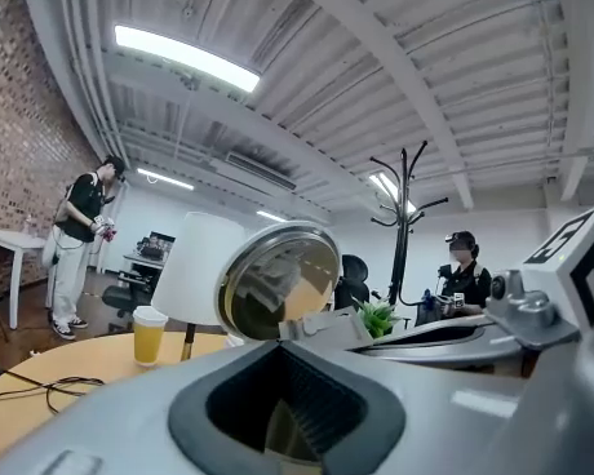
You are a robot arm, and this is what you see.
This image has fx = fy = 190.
distance from camera to point 142,180 (m)? Just the number.
3.54
Give me the depth of the shiny round teapot lid seen at 276,280. [m] Just the number.
0.15
What's the depth of point 280,202 in this frame (m)? Just the number.
4.50
